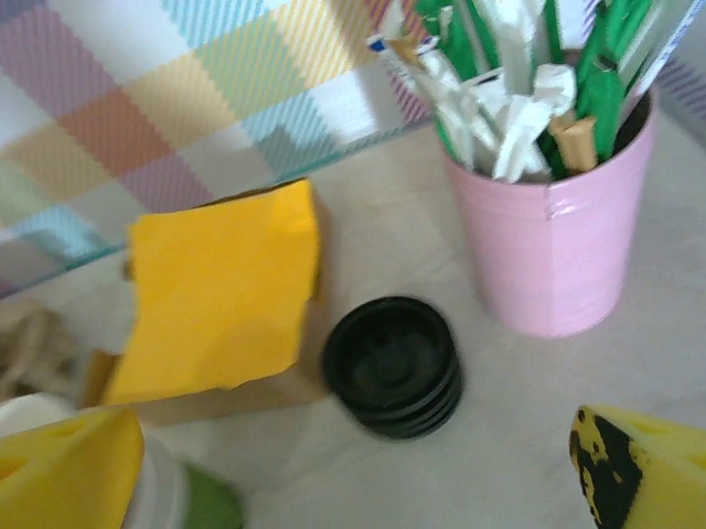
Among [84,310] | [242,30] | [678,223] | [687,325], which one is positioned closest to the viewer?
[687,325]

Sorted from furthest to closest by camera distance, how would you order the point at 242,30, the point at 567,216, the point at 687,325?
1. the point at 242,30
2. the point at 687,325
3. the point at 567,216

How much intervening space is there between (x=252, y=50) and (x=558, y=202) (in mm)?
364

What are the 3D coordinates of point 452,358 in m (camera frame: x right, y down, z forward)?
(0.066, 0.058, 0.270)

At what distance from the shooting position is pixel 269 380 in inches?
12.25

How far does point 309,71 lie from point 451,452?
39.4 cm

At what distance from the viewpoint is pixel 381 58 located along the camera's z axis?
1.523 ft

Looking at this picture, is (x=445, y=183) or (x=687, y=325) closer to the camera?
(x=687, y=325)

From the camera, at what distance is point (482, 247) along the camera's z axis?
0.853 feet

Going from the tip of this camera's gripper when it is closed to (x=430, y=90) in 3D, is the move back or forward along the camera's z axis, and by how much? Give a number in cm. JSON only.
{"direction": "forward", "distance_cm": 10.0}

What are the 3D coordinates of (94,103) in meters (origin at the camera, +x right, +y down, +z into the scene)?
(-0.270, -0.174, 0.456)

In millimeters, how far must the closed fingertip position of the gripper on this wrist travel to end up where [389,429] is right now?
189

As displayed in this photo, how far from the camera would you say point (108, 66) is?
0.431 meters

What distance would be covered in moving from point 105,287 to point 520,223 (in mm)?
510

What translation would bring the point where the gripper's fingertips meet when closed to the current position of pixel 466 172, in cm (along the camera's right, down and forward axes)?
(5.7, -8.1, 12.0)

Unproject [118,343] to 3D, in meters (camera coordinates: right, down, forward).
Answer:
(-0.250, 0.084, 0.470)

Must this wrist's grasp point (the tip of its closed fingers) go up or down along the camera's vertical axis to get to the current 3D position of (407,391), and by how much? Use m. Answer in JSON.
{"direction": "down", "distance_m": 0.044}

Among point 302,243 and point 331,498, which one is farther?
point 302,243

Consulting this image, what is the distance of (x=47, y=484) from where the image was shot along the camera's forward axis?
0.219 feet

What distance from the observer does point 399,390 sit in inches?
10.90

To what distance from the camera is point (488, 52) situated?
199 millimetres

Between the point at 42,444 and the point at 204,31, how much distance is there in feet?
1.451

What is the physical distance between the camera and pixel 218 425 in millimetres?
366

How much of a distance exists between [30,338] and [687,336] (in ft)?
1.793

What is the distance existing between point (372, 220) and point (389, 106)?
6.26 inches

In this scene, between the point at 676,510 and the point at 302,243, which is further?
the point at 302,243

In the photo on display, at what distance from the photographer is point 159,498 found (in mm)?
215
